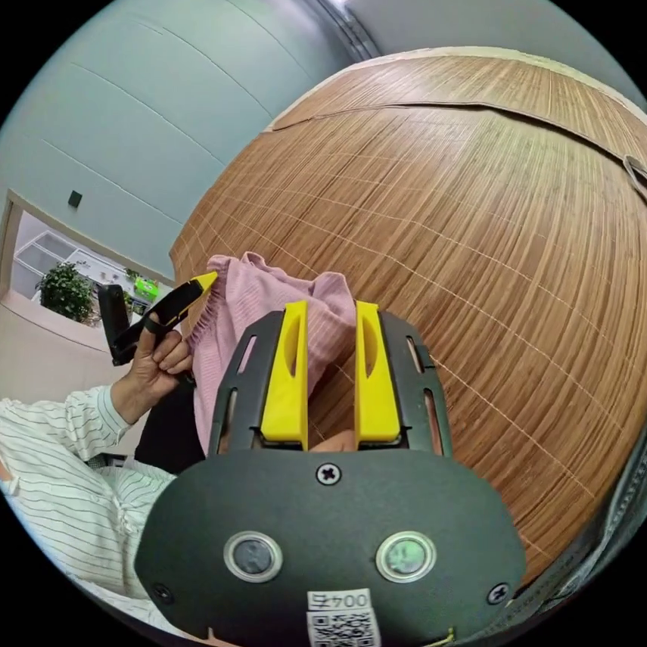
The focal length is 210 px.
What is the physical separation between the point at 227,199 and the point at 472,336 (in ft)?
2.874

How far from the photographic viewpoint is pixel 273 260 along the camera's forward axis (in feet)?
1.216

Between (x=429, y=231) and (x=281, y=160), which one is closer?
(x=429, y=231)

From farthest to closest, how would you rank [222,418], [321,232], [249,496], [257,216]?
[257,216]
[321,232]
[222,418]
[249,496]

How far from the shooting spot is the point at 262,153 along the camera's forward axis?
67.9 centimetres

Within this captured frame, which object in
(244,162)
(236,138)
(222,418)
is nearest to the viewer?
(222,418)

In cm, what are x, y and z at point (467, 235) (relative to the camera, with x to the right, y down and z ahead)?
(16.5, -10.0, 19.5)

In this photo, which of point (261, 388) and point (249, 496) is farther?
point (261, 388)

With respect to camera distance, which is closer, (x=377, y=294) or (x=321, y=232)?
(x=377, y=294)

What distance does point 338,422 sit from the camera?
216mm

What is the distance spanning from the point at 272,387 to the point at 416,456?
0.174 feet

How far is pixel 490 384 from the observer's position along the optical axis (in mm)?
150

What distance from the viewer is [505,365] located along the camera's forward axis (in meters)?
0.147

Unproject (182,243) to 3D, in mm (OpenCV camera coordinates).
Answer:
(-671, -368, 832)

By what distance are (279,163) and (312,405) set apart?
66.2 centimetres

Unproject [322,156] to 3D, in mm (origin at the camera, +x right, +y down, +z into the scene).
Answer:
(-7, -394, 406)

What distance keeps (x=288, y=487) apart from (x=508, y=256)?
262 mm

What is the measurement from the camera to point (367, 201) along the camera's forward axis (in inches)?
11.43

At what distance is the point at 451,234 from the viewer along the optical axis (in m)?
0.206

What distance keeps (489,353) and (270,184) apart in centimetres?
62.5

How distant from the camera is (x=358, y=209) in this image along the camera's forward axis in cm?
29.5

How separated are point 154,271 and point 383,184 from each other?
75.33 inches

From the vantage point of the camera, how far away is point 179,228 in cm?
138.5
